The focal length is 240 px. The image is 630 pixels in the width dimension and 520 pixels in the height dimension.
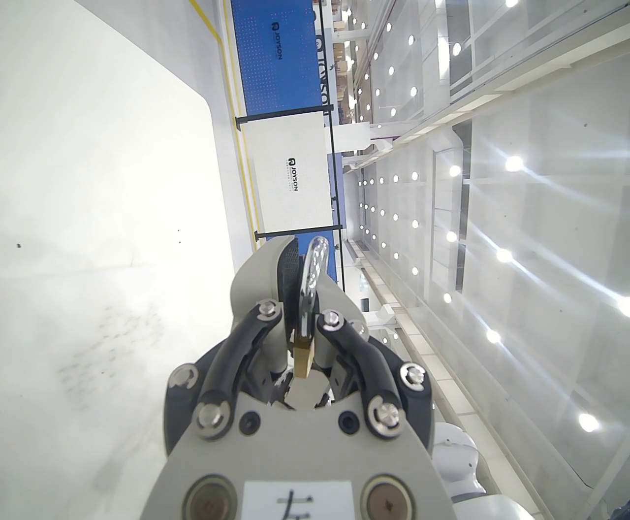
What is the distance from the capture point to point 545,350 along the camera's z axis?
4214mm

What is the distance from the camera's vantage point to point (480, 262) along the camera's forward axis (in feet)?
18.034

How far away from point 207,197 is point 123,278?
285 millimetres

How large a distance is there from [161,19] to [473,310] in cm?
749.3

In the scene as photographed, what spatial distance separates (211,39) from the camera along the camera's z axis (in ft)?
7.509

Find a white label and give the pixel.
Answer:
[297,499]

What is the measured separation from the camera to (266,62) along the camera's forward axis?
8.875 ft

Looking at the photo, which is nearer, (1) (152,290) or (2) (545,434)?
(1) (152,290)

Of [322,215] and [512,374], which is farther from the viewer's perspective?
[512,374]

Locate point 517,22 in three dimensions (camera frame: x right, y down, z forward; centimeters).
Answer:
(362.5, -411.1, 346.5)

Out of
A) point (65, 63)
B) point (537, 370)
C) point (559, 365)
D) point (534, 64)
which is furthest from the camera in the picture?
point (537, 370)

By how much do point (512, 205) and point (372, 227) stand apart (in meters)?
5.280

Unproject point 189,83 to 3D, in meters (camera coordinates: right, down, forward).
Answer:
(-0.960, -1.437, 1.840)

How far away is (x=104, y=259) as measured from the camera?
0.251 m

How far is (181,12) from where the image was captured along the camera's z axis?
67.35 inches

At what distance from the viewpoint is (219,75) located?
2.479m

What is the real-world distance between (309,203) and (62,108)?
120.39 inches

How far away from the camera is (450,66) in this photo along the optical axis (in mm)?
5295
